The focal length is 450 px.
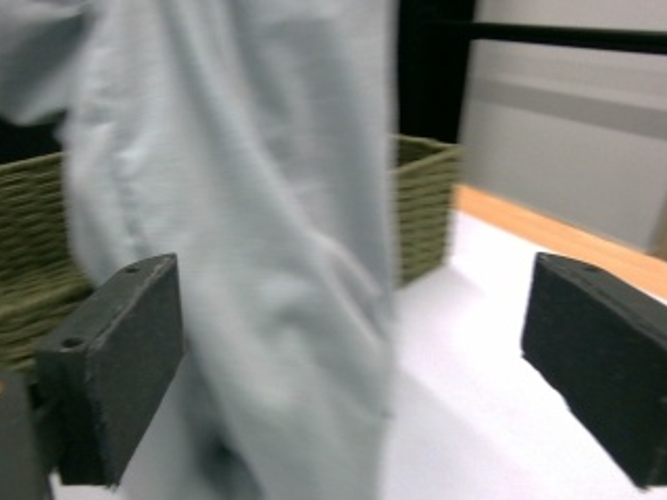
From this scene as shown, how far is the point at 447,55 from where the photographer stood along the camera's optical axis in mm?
1435

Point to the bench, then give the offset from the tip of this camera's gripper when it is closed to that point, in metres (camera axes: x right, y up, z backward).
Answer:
[486, 415], offset (0.097, -0.101, -0.189)

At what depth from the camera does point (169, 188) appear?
0.195 meters

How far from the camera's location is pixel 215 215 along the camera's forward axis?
199 millimetres

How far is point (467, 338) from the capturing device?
1.195ft

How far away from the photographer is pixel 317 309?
7.95 inches

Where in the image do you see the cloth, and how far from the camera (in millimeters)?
(259,271), 200 millimeters

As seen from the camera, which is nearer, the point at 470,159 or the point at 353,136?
the point at 353,136

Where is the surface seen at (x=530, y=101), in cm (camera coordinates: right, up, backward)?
(65.1, 49.4, -152.5)

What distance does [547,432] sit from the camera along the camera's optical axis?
290mm

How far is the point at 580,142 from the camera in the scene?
1451mm

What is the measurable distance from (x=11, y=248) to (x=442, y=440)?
429 millimetres

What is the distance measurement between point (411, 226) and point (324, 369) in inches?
8.66

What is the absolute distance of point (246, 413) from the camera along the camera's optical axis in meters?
0.187

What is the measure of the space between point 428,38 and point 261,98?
1.337 m

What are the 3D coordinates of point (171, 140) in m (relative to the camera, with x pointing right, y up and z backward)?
(-0.072, 0.049, -0.198)

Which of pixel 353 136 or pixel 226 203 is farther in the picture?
pixel 353 136

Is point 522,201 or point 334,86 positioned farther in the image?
point 522,201

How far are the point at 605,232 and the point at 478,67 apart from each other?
0.705 metres
